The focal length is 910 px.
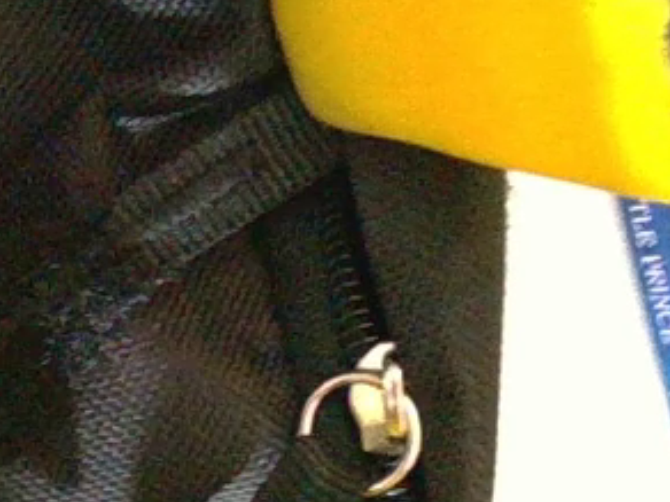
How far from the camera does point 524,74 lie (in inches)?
2.62

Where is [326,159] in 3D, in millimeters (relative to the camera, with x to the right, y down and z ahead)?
(-1, -10, 101)

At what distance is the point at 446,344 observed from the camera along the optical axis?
9.8cm

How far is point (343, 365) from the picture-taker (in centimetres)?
10.5

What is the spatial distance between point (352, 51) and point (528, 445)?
115 mm

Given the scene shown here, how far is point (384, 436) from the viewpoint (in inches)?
3.97

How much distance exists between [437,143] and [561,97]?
1.3 centimetres

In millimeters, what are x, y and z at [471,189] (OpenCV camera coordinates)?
(14, -6, 99)

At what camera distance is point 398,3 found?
0.242ft

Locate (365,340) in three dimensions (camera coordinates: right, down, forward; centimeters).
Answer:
(0.3, 1.0, 10.3)

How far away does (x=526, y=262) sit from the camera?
176 millimetres

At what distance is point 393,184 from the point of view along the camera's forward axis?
0.100 m

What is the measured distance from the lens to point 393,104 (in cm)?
7.9

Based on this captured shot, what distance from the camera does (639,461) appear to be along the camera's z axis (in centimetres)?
18.9

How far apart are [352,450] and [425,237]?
0.083ft
